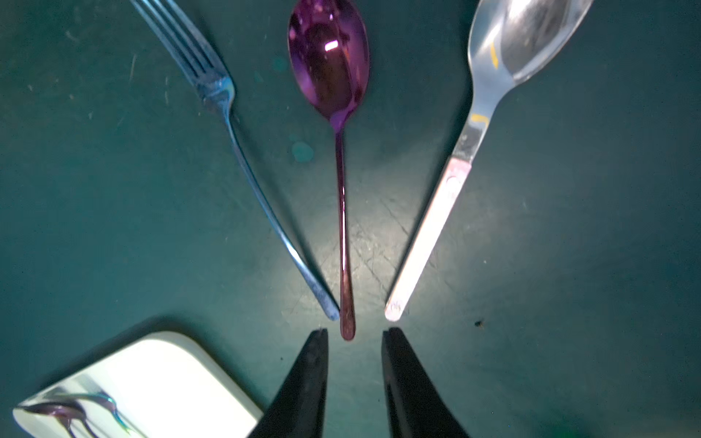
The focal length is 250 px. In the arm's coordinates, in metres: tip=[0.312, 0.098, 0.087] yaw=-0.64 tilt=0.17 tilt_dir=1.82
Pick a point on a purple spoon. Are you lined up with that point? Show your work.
Purple spoon: pixel (327, 38)
Where the gripper would land: (372, 251)
Error right in the picture ≈ -0.025 m
Error up in the picture ≈ 0.112 m
Picture right, in the arm's axes = (cos(yaw), sin(yaw)) = (cos(-0.64), sin(-0.64)) = (0.802, -0.597)
Picture up, in the arm's axes = (-sin(yaw), cos(yaw)) = (0.597, 0.802)
Move = error right × picture right + error up × picture up = -0.025 × (0.802, -0.597) + 0.112 × (0.597, 0.802) = (0.047, 0.105) m
New position = tip + move = (0.312, 0.098) + (0.047, 0.105) = (0.359, 0.203) m
Length of the move = √(0.047² + 0.105²) = 0.115 m
Lined up (within 0.02 m)? 0.115 ≥ 0.02, so no
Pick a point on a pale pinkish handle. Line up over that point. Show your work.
Pale pinkish handle: pixel (454, 177)
Where the gripper would land: (372, 251)
Error right in the picture ≈ 0.042 m
Error up in the picture ≈ 0.052 m
Picture right, in the arm's axes = (cos(yaw), sin(yaw)) = (cos(-0.64), sin(-0.64)) = (0.802, -0.597)
Picture up, in the arm's axes = (-sin(yaw), cos(yaw)) = (0.597, 0.802)
Move = error right × picture right + error up × picture up = 0.042 × (0.802, -0.597) + 0.052 × (0.597, 0.802) = (0.065, 0.017) m
New position = tip + move = (0.312, 0.098) + (0.065, 0.017) = (0.377, 0.115) m
Length of the move = √(0.065² + 0.017²) = 0.067 m
Lined up before the move (within 0.02 m)? 0.067 ≥ 0.02, so no
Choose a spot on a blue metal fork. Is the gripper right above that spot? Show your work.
Blue metal fork: pixel (195, 57)
Where the gripper would land: (372, 251)
Error right in the picture ≈ -0.103 m
Error up in the picture ≈ 0.109 m
Picture right, in the arm's axes = (cos(yaw), sin(yaw)) = (cos(-0.64), sin(-0.64)) = (0.802, -0.597)
Picture up, in the arm's axes = (-sin(yaw), cos(yaw)) = (0.597, 0.802)
Move = error right × picture right + error up × picture up = -0.103 × (0.802, -0.597) + 0.109 × (0.597, 0.802) = (-0.018, 0.149) m
New position = tip + move = (0.312, 0.098) + (-0.018, 0.149) = (0.294, 0.247) m
Length of the move = √((-0.018)² + 0.149²) = 0.150 m
Lined up (within 0.02 m)? 0.150 ≥ 0.02, so no
